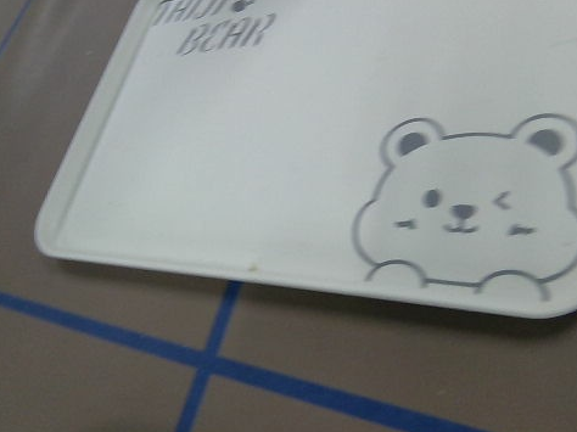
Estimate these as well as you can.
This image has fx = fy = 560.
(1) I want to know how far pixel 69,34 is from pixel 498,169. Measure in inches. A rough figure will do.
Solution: I'd say 15in.
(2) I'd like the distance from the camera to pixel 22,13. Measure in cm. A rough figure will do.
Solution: Somewhere near 53cm.
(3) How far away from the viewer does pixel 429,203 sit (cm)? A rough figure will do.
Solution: Approximately 31cm.
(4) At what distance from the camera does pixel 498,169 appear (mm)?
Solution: Estimated at 301mm.
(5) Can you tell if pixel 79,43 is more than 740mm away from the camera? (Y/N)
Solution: N
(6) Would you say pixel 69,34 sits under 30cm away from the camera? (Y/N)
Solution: N
